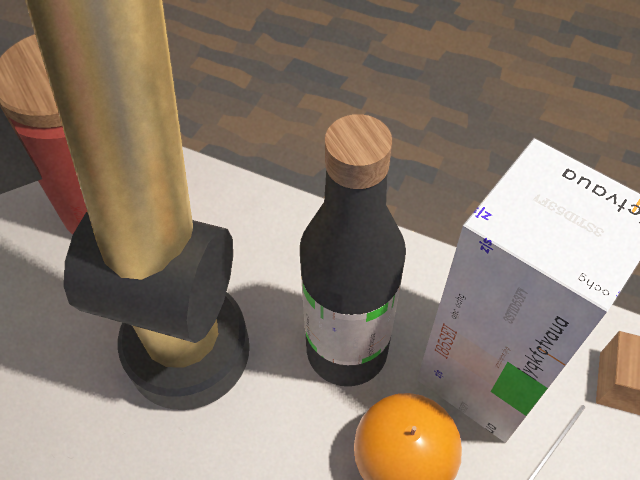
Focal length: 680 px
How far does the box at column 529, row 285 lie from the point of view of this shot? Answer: approx. 31.5 centimetres
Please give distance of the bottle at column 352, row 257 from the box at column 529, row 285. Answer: approx. 8.8 centimetres
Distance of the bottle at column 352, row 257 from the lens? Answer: approx. 34.9 centimetres
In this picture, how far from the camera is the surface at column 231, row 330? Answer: approx. 46.8 centimetres
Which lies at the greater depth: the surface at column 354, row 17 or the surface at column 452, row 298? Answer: the surface at column 354, row 17
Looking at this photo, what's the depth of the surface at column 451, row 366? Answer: approx. 43.0 centimetres
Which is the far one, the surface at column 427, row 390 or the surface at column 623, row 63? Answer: the surface at column 623, row 63
